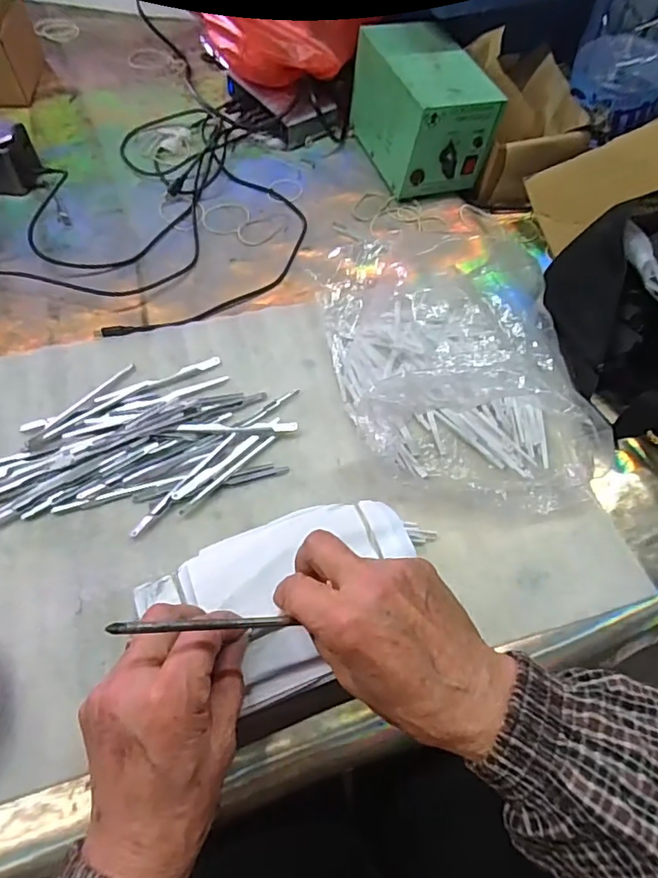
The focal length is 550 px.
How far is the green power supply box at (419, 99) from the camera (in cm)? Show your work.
Edge pixels: (423, 21), (423, 197)
Physical span ≈ 18.5 cm
Span in pixels = 197 − 21 = 176 px
Depth = focal length × physical span / span in pixels = 550 × 18.5 / 176 = 57.8 cm
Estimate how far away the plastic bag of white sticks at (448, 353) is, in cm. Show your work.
Edge pixels: (350, 417), (604, 419)
Physical span ≈ 19.1 cm
Span in pixels = √((604 − 350)² + (419 − 417)²) = 254 px
Depth = focal length × physical span / span in pixels = 550 × 19.1 / 254 = 41.4 cm
